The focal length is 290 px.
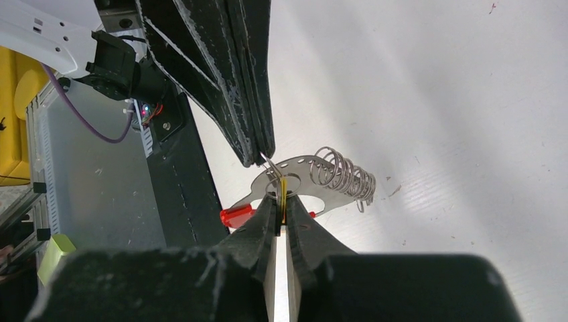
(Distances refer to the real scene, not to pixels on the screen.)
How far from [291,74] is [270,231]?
352 millimetres

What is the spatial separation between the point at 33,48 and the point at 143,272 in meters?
0.48

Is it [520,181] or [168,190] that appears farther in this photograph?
[168,190]

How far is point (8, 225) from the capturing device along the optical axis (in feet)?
2.61

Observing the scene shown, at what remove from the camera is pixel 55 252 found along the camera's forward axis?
0.61 m

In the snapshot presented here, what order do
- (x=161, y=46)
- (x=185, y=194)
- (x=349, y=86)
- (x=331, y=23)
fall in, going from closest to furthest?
(x=161, y=46), (x=349, y=86), (x=331, y=23), (x=185, y=194)

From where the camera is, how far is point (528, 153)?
0.898 ft

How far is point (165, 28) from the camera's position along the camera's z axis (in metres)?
0.13

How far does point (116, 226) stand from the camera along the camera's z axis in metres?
0.57

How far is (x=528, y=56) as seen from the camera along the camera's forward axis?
28.3 cm

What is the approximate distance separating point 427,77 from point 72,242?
75.9 centimetres

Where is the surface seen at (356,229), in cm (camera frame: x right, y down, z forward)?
(8.6, 7.8, 34.3)

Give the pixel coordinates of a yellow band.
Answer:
(284, 190)

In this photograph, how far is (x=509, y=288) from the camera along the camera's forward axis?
0.27 metres

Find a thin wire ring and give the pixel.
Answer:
[271,164]

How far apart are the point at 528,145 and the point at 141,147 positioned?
1.924 feet

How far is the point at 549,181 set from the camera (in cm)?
26.4

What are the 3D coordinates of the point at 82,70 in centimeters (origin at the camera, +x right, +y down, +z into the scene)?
(-29.3, -13.4, 41.4)

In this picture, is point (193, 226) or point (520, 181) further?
point (193, 226)
